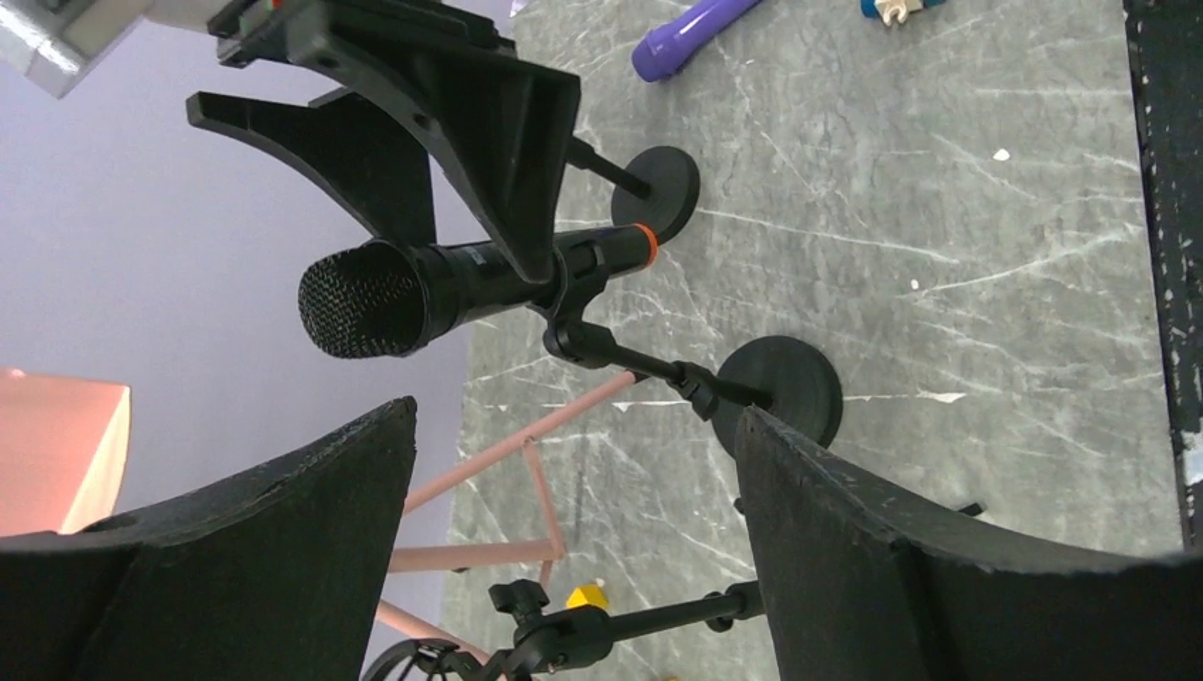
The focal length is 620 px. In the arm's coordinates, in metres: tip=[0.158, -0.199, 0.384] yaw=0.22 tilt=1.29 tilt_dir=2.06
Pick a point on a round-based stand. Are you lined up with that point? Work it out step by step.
Round-based stand: pixel (779, 365)
Going straight down, the gripper lands at: (965, 493)
Gap right in the picture: about -0.118 m
Gap up in the picture: about 0.106 m
Picture right, in the arm's axes = (cos(yaw), sin(yaw)) = (cos(0.22), sin(0.22)) = (0.976, 0.218)
Picture up, in the arm's axes = (-sin(yaw), cos(yaw)) = (-0.218, 0.976)
Move = gap right * picture right + gap up * picture up = -0.118 * (0.976, 0.218) + 0.106 * (-0.218, 0.976) = (-0.138, 0.078) m
New position = tip + move = (0.158, -0.199) + (-0.138, 0.078) = (0.020, -0.121) m
Length of the move = sqrt((-0.138)^2 + 0.078^2) = 0.159 m
Lined up (within 0.02 m)? 0.159 >= 0.02, so no
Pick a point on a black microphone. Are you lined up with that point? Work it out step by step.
Black microphone: pixel (386, 297)
Going straight down, the gripper lands at: (965, 493)
Gap right in the picture: about -0.107 m
Gap up in the picture: about 0.059 m
Picture right, in the arm's axes = (cos(yaw), sin(yaw)) = (cos(0.22), sin(0.22)) = (0.976, 0.218)
Picture up, in the arm's axes = (-sin(yaw), cos(yaw)) = (-0.218, 0.976)
Move = gap right * picture right + gap up * picture up = -0.107 * (0.976, 0.218) + 0.059 * (-0.218, 0.976) = (-0.117, 0.034) m
New position = tip + move = (0.158, -0.199) + (-0.117, 0.034) = (0.041, -0.165) m
Length of the move = sqrt((-0.117)^2 + 0.034^2) = 0.122 m
Lined up (within 0.02 m)? 0.122 >= 0.02, so no
